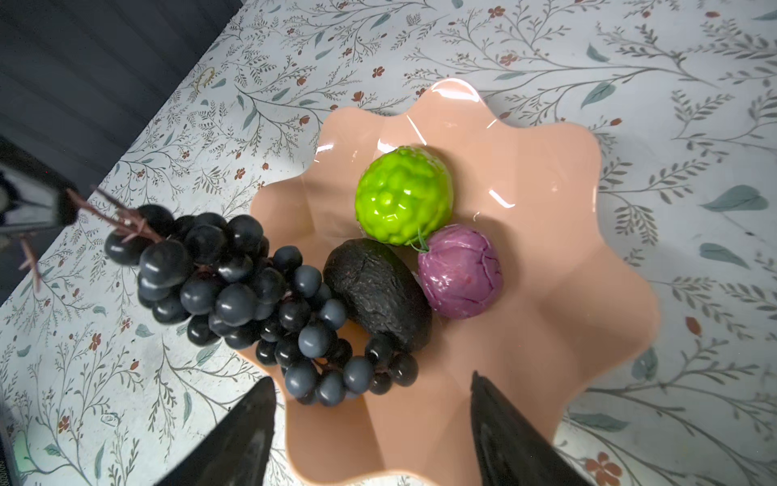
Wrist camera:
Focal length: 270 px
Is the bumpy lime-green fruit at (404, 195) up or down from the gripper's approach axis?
up
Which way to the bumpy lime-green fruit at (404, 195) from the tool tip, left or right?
right
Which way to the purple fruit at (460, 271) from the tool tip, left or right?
right
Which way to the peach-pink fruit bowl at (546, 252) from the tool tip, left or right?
right
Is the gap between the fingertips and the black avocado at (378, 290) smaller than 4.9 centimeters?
No
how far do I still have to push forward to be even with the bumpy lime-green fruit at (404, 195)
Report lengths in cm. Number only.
10.4
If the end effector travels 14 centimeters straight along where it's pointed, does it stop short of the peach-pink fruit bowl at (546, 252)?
No
